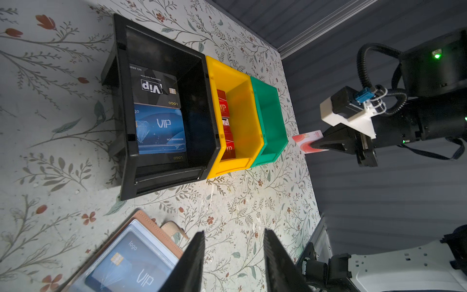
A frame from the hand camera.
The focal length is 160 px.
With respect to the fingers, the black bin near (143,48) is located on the left.
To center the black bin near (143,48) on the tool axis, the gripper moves 11.2 centimetres to the left and 9.8 centimetres up.
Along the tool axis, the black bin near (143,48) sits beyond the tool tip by 17.2 centimetres.
